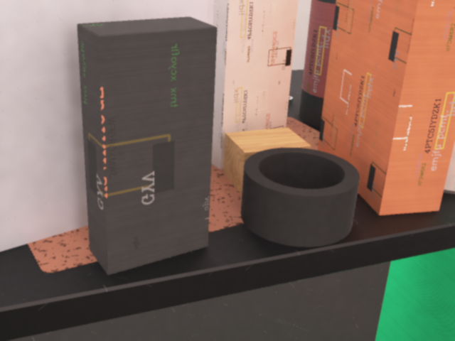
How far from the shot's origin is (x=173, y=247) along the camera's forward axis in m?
0.468

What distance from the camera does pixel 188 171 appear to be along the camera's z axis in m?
0.446

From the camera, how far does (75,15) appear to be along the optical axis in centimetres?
43.4

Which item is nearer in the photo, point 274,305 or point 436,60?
point 436,60

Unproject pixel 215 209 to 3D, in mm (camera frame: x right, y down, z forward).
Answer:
(-11, 36, 546)

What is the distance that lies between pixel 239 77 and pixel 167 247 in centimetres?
21.0

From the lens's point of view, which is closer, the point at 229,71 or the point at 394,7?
the point at 394,7

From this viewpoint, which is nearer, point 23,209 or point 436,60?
point 23,209

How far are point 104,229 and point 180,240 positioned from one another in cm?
6.6

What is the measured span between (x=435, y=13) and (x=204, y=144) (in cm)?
21.6

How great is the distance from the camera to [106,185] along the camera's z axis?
41.3 cm

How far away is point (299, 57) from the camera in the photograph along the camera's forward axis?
11.738 feet

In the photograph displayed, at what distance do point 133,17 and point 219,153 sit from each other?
0.198m

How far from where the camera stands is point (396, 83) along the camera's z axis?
508 mm

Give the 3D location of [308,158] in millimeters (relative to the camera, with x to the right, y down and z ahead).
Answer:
(76, -11, 556)

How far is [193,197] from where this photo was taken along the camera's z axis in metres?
0.458

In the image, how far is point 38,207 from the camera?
1.552 feet
